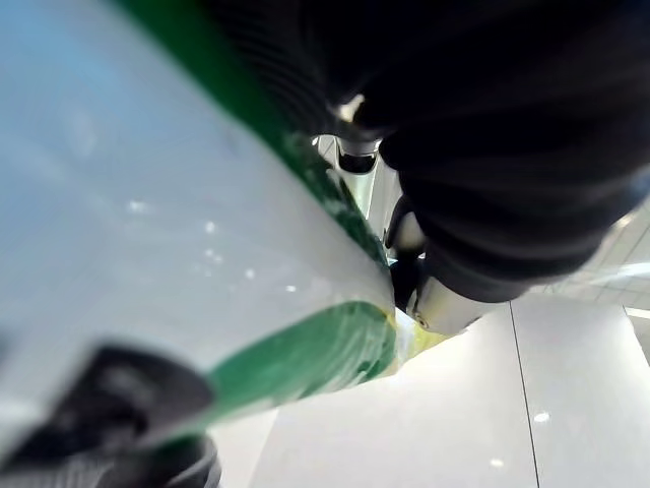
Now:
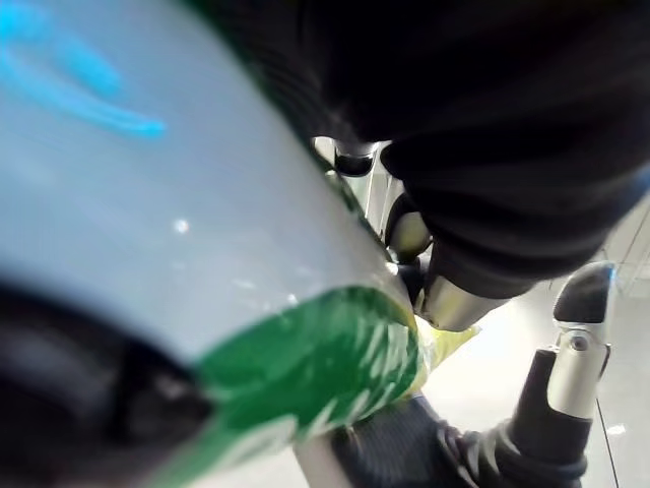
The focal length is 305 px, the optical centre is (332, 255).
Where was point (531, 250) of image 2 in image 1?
on the gripper
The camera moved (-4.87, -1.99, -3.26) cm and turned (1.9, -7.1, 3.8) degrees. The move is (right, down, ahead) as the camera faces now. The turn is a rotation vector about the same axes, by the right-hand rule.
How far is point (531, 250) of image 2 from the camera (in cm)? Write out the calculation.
Match in image 1: it moves with the camera, so can't triangulate
Estimated depth ~ 8.1 cm
